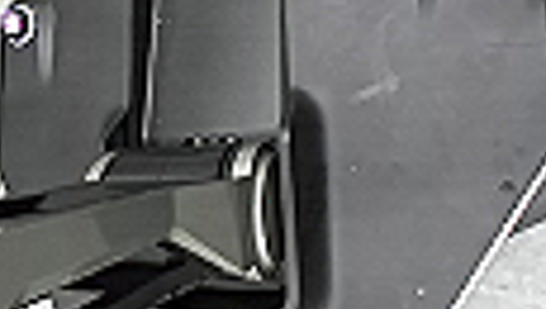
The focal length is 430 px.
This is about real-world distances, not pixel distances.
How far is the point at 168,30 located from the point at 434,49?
1.025 feet

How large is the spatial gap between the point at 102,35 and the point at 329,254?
374mm

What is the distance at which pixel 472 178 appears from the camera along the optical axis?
36.9 cm

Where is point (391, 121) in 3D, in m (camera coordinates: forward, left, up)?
(0.389, -0.105, 0.030)

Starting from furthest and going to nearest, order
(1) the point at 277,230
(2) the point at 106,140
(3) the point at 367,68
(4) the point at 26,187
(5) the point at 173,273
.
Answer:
(4) the point at 26,187
(2) the point at 106,140
(3) the point at 367,68
(1) the point at 277,230
(5) the point at 173,273

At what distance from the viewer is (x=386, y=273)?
37.7cm

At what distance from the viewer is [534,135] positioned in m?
0.359

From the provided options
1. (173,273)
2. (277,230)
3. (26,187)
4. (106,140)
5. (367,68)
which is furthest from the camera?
(26,187)

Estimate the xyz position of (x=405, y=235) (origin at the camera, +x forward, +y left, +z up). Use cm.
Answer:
(37.7, -11.2, -6.9)

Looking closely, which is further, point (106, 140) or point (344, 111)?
point (106, 140)

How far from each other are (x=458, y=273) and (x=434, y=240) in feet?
0.101

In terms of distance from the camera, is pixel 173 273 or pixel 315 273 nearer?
pixel 173 273

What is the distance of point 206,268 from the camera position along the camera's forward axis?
0.997ft

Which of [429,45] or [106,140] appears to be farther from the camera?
[106,140]

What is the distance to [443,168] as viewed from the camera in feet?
1.231

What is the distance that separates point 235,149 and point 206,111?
14.0 centimetres

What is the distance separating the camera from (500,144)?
0.366 m

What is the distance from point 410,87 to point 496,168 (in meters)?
0.096

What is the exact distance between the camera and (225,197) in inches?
12.41

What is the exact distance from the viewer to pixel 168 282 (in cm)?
27.2

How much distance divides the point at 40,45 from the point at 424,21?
46.6cm

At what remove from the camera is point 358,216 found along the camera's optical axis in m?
0.387

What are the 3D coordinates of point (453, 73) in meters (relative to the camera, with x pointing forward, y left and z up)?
(0.380, -0.155, 0.070)
